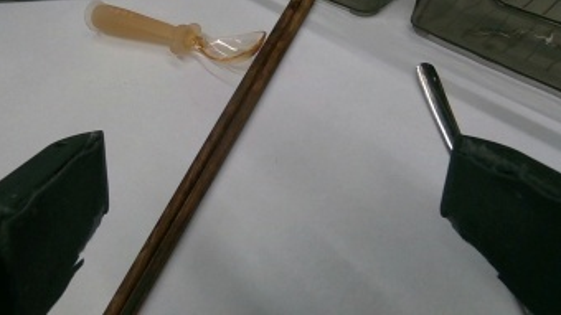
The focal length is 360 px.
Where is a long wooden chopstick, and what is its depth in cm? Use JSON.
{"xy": [218, 142], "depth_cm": 16.8}
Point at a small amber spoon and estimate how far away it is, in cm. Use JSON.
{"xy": [169, 33], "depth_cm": 21.7}
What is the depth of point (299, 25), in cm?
22.0
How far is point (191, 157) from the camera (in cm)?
16.6
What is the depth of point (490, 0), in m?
0.164
